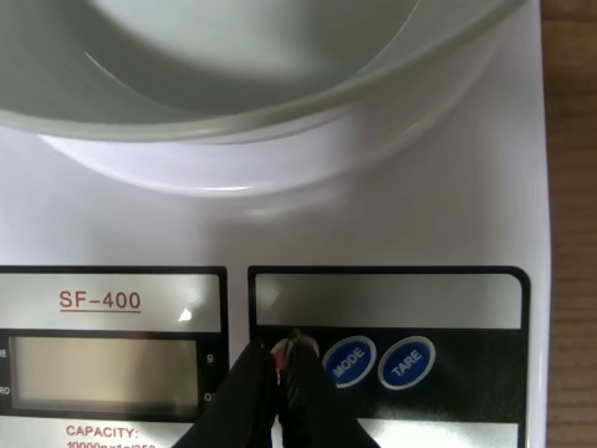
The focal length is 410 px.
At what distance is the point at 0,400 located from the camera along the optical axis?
0.106 meters

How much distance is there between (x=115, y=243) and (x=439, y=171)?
8.4 centimetres

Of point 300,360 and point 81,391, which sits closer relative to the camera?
point 300,360

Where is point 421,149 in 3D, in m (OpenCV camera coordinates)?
(0.029, -0.018, 0.099)

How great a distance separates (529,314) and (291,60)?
0.081 m

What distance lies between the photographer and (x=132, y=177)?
0.098m

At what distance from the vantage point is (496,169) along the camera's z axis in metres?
0.099

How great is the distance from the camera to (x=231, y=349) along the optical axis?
10.3cm

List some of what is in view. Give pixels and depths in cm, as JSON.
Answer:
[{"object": "white scale", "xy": [102, 198], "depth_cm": 10.3}, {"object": "empty pale bowl", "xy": [253, 75], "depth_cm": 8.7}]

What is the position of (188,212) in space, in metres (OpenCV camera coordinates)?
(-0.028, -0.003, 0.102)

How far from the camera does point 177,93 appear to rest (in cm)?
8.6

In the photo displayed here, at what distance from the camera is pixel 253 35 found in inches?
3.51

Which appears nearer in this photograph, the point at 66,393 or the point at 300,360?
the point at 300,360

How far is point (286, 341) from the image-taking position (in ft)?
0.335

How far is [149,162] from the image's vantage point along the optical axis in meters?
0.097

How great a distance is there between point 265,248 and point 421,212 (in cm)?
3.9
